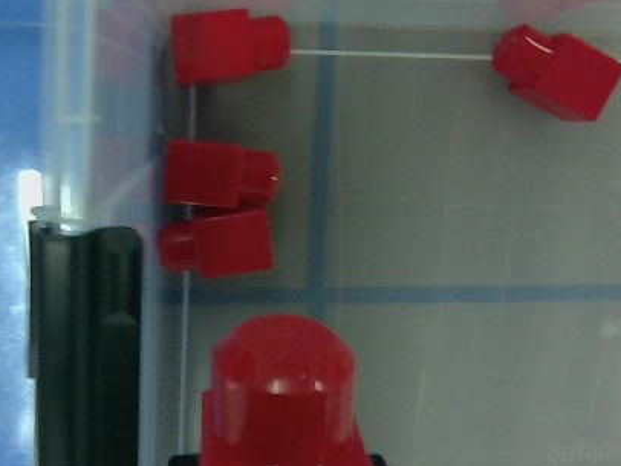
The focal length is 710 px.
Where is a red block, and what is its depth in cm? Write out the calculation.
Position in the image: (562, 74)
Endpoints: (501, 40), (607, 100)
Apparent size = sqrt((607 - 501)^2 + (100 - 40)^2) = 122 px
Real size ≈ 5.8 cm
Distance = focal length * real size / apparent size = 710 * 5.8 / 122 = 33.8 cm
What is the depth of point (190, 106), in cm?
35.8
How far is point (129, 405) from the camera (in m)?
0.210
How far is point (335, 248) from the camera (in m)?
0.383
